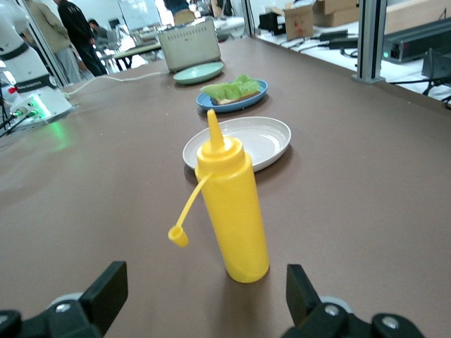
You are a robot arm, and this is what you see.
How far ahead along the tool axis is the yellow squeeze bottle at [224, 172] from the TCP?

Approx. 50 millimetres.

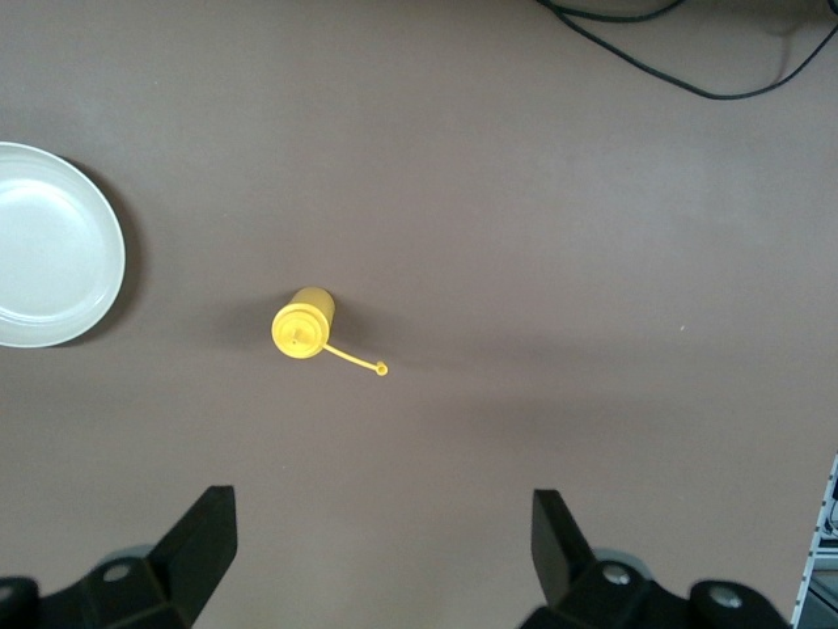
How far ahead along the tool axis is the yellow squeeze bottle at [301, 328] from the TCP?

Approx. 258 millimetres.

